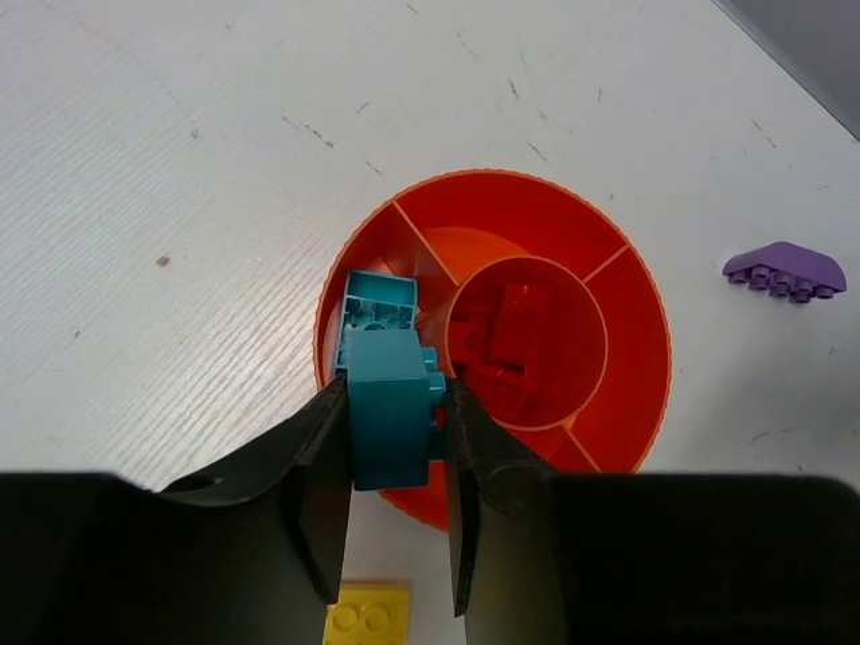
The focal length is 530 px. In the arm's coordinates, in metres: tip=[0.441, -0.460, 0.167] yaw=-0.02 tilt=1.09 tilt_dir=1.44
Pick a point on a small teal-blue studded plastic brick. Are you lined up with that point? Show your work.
Small teal-blue studded plastic brick: at (391, 425)
Going straight down, the gripper lands at: (400, 387)
Offset right in the image ≈ -0.005 m
Offset up in the image ≈ -0.010 m
Image right, in the arm's axes = (cos(yaw), sin(yaw)) = (cos(-0.02), sin(-0.02)) = (1.000, -0.020)
Image up, in the arm's axes = (-sin(yaw), cos(yaw)) = (0.020, 1.000)
Move = offset right · image right + offset up · image up = -0.005 · (1.000, -0.020) + (-0.010) · (0.020, 1.000) = (-0.005, -0.010) m
Target = tip + move = (0.441, -0.460) + (-0.005, -0.010) = (0.436, -0.470) m
Distance to move = √((-0.005)² + (-0.010)²) = 0.011 m
Lined up (within 0.02 m)? 0.011 < 0.02, so yes
